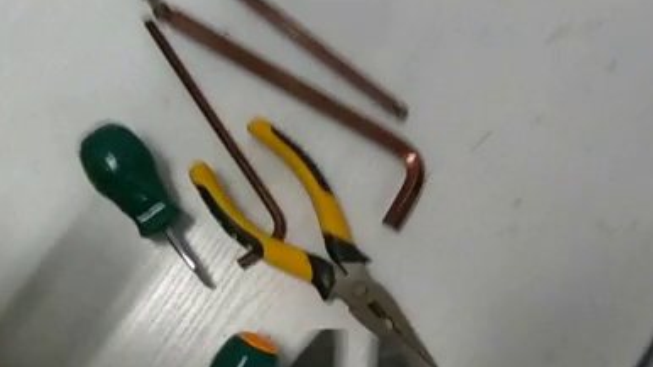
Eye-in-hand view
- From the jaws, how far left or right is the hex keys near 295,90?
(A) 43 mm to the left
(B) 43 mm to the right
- A
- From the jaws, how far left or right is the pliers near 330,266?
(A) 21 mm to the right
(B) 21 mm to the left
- B
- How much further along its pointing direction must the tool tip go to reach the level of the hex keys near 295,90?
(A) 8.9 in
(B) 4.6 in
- A
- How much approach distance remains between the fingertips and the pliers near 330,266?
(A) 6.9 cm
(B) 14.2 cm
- B
